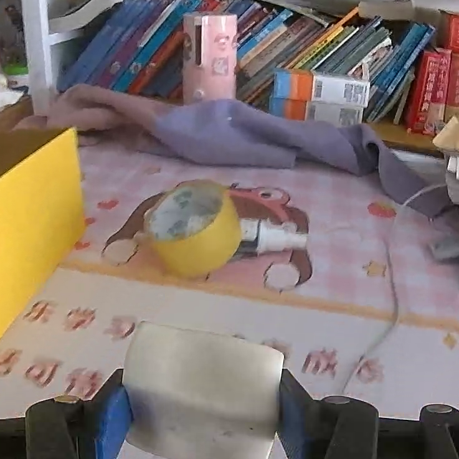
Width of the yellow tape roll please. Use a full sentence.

To fit around the yellow tape roll, the fingers should spread 78 mm.

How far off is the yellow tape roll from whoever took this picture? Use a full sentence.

Along the camera's viewing axis, the yellow tape roll is 388 mm out.

